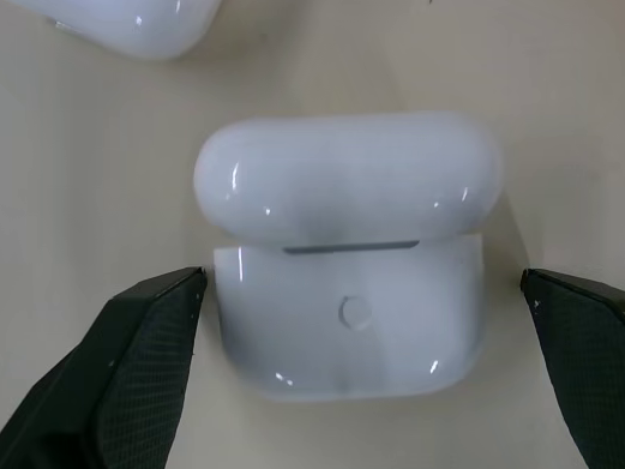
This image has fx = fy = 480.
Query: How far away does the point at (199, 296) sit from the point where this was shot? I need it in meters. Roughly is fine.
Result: The depth is 0.09 meters.
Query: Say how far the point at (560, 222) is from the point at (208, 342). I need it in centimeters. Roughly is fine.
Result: Approximately 8 centimeters.
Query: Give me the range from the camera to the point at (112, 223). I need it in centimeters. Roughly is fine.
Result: Somewhere near 10 centimeters.
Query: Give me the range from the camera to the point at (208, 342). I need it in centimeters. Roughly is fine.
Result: It's about 10 centimeters away.
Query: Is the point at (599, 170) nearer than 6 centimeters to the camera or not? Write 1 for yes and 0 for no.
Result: 0
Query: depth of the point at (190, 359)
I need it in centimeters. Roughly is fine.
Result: Approximately 8 centimeters.
